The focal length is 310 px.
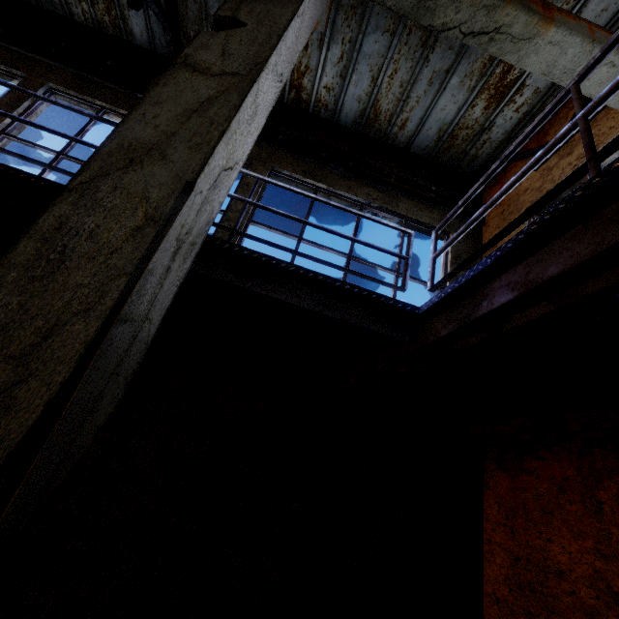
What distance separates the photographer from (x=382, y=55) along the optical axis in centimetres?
550

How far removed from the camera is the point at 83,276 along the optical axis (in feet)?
3.93

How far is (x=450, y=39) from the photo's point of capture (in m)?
5.10

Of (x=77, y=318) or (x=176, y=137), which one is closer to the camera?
(x=77, y=318)

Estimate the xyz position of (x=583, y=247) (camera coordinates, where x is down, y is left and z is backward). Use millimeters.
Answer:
(-242, -1062, -1198)

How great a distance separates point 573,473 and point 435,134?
20.5 feet

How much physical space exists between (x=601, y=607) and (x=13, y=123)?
954 cm

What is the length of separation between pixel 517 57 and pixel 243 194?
4.17 metres

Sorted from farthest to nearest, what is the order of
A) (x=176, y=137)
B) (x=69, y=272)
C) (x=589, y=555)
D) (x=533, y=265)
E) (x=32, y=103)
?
(x=32, y=103) > (x=589, y=555) > (x=176, y=137) > (x=533, y=265) > (x=69, y=272)

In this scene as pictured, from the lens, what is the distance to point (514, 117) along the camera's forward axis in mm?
5832

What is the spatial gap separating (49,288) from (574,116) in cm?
689

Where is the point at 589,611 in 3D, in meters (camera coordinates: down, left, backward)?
(2.68, -2.48, -2.74)

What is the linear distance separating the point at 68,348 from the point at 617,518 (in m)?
4.33

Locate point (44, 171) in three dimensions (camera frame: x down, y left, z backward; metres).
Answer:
(-2.14, 4.13, -4.82)

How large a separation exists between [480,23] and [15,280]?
5.05 m

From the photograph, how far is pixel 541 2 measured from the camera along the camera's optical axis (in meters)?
3.55

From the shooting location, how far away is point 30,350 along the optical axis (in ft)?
3.48

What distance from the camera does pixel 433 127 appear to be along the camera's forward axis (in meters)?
6.32

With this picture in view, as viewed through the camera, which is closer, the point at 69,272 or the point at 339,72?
the point at 69,272

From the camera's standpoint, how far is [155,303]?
58.5 inches

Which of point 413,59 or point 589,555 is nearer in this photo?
point 589,555

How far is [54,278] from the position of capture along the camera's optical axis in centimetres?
117

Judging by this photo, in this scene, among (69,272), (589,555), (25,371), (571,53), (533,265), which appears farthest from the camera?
(571,53)
